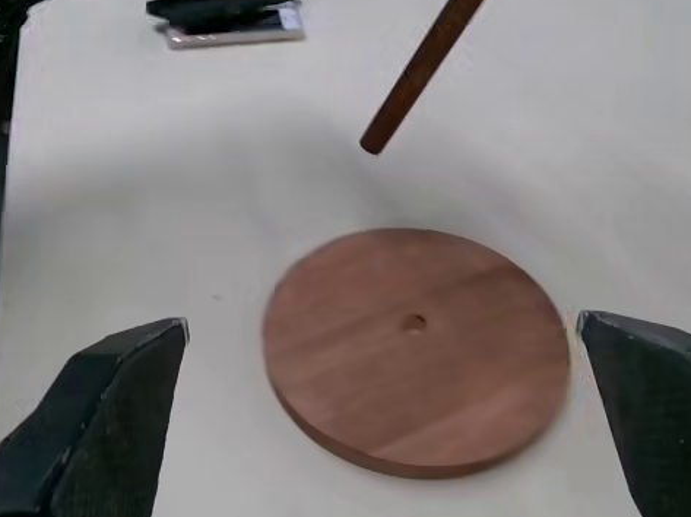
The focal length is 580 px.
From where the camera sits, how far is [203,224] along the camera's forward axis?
1.100 feet

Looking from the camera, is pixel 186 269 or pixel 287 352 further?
pixel 186 269

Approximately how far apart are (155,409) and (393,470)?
0.16 m

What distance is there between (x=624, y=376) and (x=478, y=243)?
247mm

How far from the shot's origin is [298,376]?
0.24m

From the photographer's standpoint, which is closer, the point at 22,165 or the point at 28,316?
the point at 28,316

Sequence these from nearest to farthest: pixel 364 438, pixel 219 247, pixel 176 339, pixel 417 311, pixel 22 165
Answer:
pixel 176 339
pixel 364 438
pixel 417 311
pixel 219 247
pixel 22 165

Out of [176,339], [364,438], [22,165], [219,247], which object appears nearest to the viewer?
[176,339]

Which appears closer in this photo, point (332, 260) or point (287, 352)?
point (287, 352)

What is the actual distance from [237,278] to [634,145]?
0.30m

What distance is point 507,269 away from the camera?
0.29m

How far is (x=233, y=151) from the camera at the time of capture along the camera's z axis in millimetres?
394

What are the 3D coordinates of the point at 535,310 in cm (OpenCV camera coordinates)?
(9.0, 2.5, 27.6)

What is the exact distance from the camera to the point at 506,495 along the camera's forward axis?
222mm

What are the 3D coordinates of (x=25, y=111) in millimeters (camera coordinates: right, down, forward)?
(-247, -114, 437)

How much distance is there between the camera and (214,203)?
0.35 m

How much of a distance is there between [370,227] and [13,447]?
286mm

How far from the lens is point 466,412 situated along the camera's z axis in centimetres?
23.4

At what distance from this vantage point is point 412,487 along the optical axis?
0.22 m

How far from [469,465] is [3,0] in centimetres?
29.0

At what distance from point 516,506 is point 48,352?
21.8 centimetres

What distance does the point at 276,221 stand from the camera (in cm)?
33.9

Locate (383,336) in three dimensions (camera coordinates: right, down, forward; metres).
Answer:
(0.017, 0.036, 0.261)
